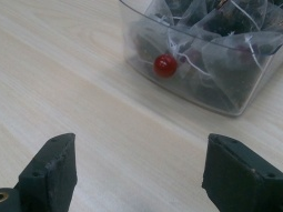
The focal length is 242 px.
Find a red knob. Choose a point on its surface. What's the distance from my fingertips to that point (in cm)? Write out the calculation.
Where the fingertips would meet: pixel (137, 147), depth ~ 11.2 cm
Red knob: pixel (165, 64), depth ~ 17.2 cm
Ahead = object depth - fingertip depth = 17.2 - 11.2 = 6.0 cm
Right of the fingertips ~ 2.5 cm
Down from the fingertips ~ -5.5 cm
Distance = sqrt(ahead**2 + right**2 + down**2) = sqrt(6.0**2 + 2.5**2 + (-5.5)**2) = 8.5 cm
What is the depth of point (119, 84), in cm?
21.1
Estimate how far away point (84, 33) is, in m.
0.271
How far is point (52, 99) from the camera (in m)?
0.196
